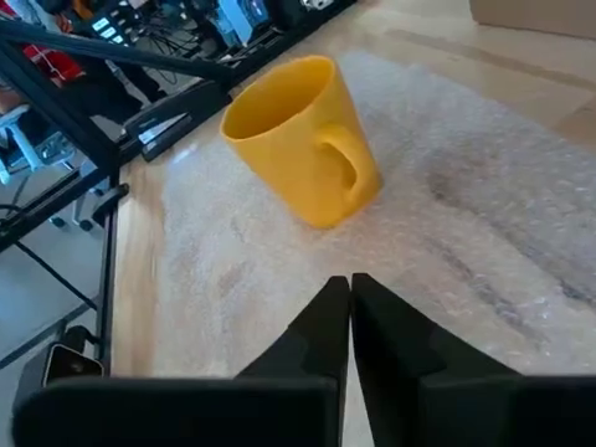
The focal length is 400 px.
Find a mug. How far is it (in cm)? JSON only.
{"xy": [291, 129], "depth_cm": 23.8}
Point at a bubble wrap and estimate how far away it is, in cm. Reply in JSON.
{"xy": [548, 256], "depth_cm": 20.9}
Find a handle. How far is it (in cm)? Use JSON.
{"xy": [338, 137], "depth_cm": 24.9}
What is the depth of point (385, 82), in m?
0.413
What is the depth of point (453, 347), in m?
0.066
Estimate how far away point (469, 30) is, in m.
0.400
